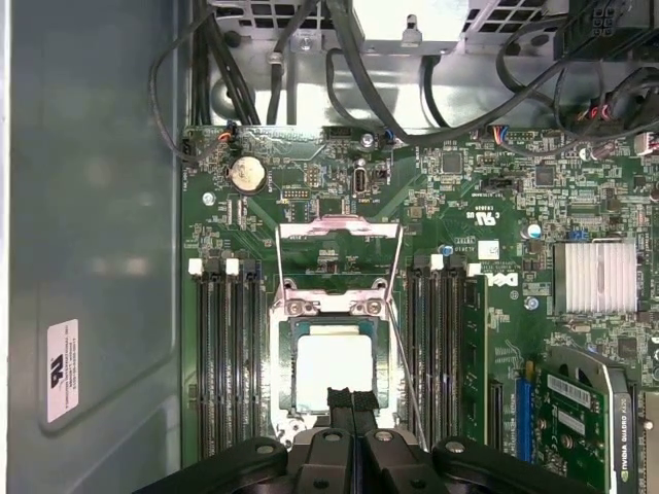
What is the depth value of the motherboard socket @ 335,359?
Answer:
The depth is 0.239 metres.
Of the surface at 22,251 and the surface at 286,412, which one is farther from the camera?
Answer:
The surface at 286,412 is the farther one.
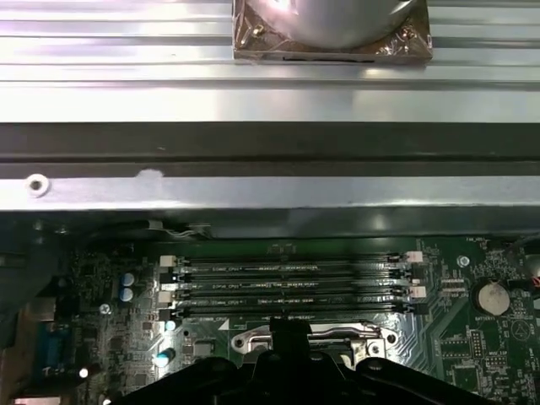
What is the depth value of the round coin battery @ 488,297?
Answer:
The depth is 0.211 metres.
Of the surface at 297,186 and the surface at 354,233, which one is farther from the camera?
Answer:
The surface at 354,233 is the farther one.
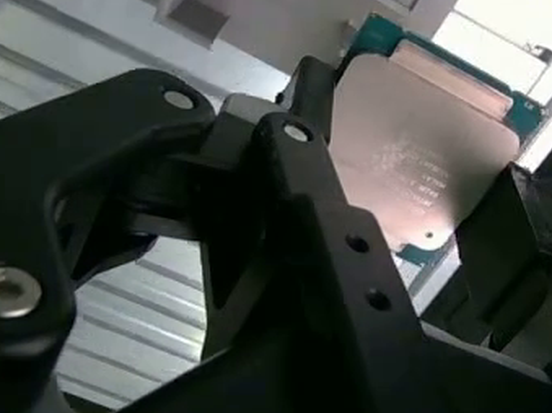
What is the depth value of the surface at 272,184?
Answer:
The depth is 0.096 metres.
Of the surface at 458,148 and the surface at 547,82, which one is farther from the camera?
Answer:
The surface at 547,82 is the farther one.
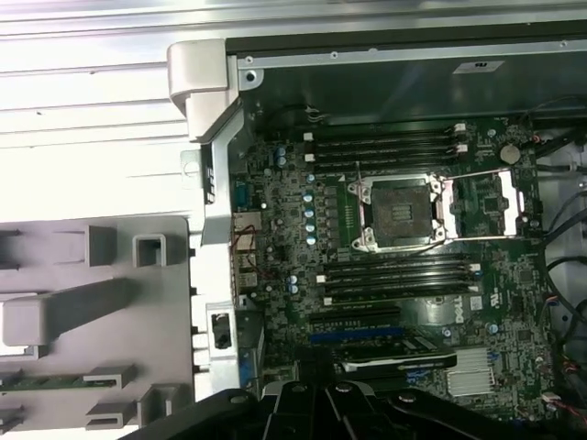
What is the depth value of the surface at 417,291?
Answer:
The depth is 0.356 metres.
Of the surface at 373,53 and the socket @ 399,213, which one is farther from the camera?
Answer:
The socket @ 399,213 is the farther one.
